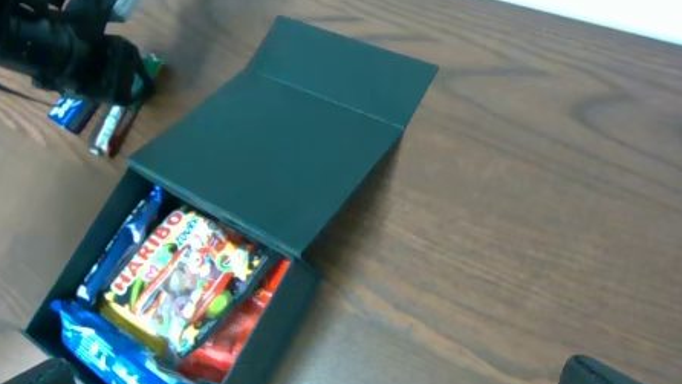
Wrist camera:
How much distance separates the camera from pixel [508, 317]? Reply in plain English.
420 millimetres or so.
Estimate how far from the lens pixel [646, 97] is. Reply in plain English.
Estimated at 464 millimetres.
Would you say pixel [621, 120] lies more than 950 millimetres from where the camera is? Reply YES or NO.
NO
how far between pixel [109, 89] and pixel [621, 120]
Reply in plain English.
My estimate is 483 millimetres.
